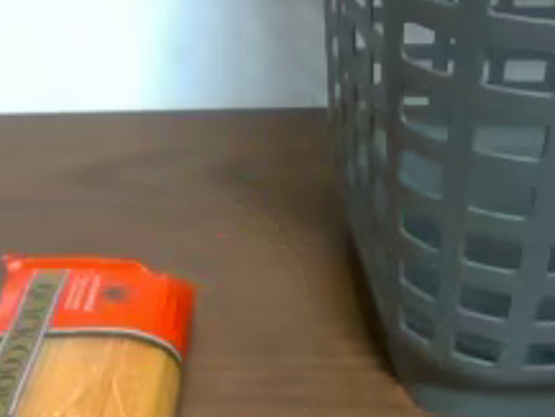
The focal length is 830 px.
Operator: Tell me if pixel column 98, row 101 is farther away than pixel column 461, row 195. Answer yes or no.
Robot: yes
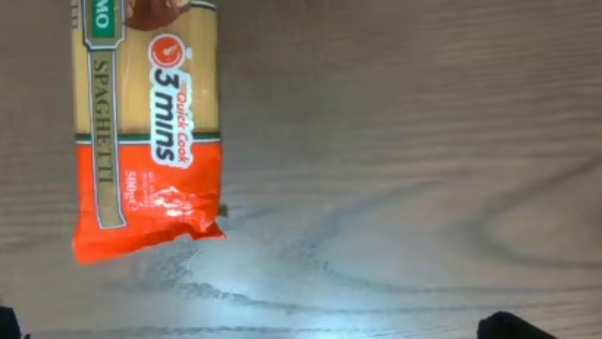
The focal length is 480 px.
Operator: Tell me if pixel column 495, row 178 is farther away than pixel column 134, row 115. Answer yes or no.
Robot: yes
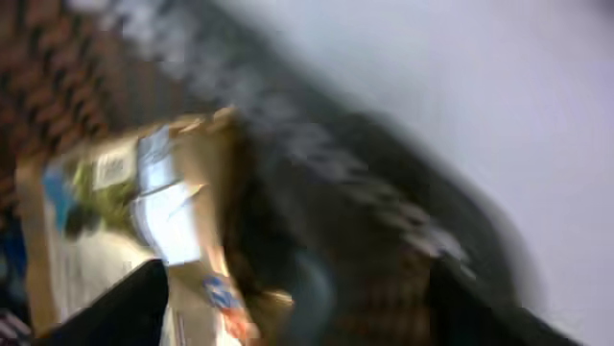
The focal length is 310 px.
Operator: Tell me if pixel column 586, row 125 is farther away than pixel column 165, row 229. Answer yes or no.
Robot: yes
